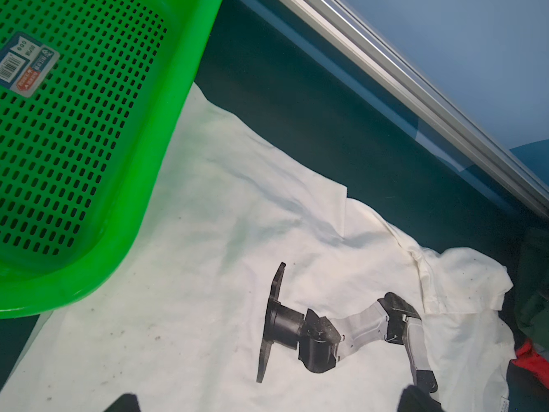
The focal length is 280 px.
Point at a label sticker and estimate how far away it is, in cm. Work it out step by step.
Pixel: (20, 66)
Edges: (5, 87), (38, 41)
Size in the image = √((38 − 5)² + (87 − 41)²) = 57 px
True size ≈ 5.1 cm
Depth = focal length × true size ÷ size in the image = 280 × 5.1 ÷ 57 = 25.1 cm
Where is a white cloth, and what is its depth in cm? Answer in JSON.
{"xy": [160, 337], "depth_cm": 24.5}
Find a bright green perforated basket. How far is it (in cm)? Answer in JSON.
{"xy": [15, 182], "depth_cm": 22.1}
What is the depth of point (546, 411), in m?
0.478
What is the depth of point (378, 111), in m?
0.455
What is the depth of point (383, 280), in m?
0.370
